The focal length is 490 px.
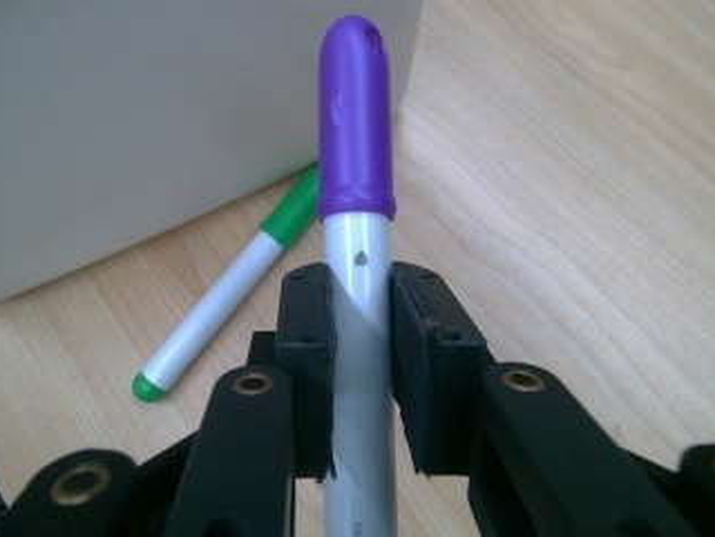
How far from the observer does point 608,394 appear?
0.208 m

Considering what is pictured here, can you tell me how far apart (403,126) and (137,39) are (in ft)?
0.483

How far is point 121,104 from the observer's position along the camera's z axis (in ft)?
0.435

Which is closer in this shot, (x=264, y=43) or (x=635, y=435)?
(x=264, y=43)

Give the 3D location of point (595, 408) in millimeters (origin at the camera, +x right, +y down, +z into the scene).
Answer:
(97, 57, 207)

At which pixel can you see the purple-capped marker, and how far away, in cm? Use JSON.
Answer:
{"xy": [356, 124], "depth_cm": 9.4}

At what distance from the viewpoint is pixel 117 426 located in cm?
20.3

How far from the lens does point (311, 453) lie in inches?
2.92

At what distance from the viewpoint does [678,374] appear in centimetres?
21.0

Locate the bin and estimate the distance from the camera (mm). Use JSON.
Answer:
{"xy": [68, 124], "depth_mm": 130}

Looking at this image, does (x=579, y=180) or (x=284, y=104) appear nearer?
(x=284, y=104)

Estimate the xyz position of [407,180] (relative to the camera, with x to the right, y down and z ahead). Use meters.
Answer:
(0.023, -0.042, 0.234)

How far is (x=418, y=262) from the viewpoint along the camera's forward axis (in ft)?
0.731

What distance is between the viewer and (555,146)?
0.781ft

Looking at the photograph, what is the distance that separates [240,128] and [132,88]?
4.7 centimetres

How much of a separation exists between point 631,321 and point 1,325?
284 mm

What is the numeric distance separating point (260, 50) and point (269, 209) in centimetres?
9.6

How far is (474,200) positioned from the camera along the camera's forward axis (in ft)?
0.757

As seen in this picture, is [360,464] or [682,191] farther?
[682,191]
